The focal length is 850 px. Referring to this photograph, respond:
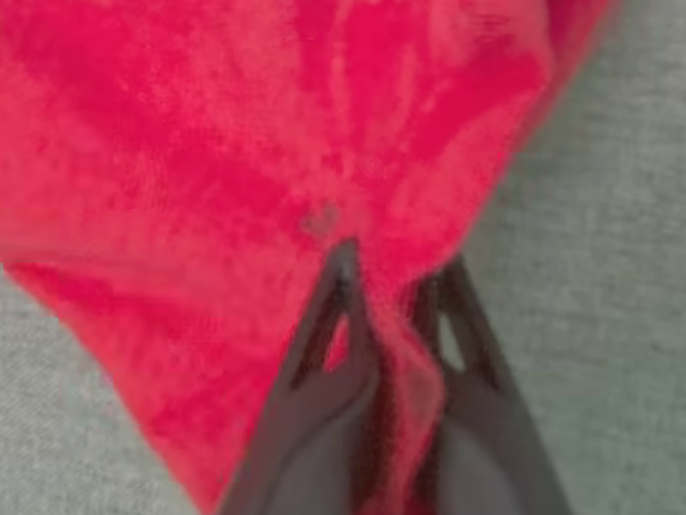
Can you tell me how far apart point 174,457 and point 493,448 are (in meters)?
0.072

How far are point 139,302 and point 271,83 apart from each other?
0.040 meters

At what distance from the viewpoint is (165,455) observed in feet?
0.442

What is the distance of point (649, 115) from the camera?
0.116 metres

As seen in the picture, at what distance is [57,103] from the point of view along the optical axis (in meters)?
0.134

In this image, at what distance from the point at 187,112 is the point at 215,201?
15 millimetres

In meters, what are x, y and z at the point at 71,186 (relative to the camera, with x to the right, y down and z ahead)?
(-0.042, -0.011, 0.132)

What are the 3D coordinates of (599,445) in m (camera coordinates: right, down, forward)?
(0.038, 0.028, 0.124)

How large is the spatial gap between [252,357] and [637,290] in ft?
0.188

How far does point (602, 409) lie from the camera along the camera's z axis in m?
0.123

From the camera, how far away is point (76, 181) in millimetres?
131

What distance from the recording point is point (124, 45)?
13.0 centimetres

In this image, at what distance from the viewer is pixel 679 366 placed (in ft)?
0.392

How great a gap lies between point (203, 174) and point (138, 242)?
0.047 ft

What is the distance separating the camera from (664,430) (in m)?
0.121

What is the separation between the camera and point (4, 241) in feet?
0.444

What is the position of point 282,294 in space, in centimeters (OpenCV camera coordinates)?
(-0.9, 0.5, 12.4)

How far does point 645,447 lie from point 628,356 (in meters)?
0.014
